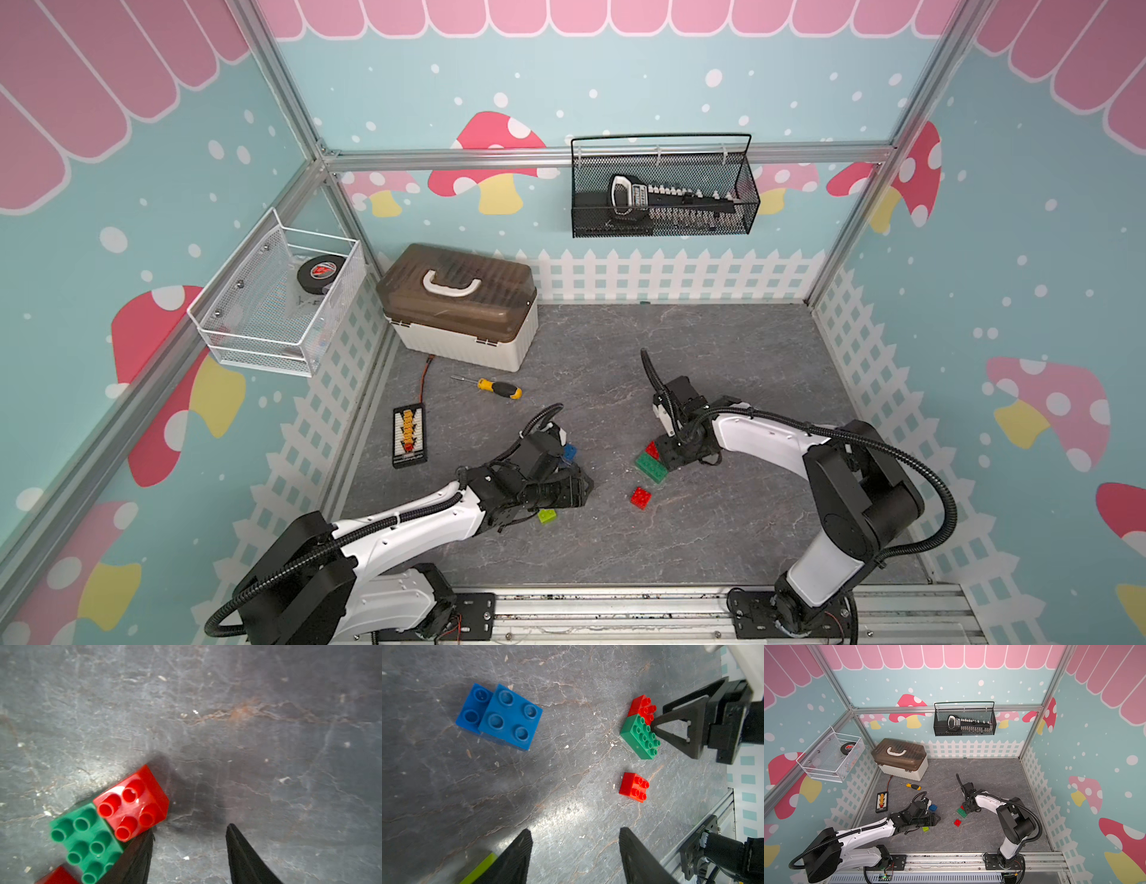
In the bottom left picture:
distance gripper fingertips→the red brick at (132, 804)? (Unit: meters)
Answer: Around 0.046 meters, I'd say.
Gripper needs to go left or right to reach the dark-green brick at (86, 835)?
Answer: Left, as far as I can tell.
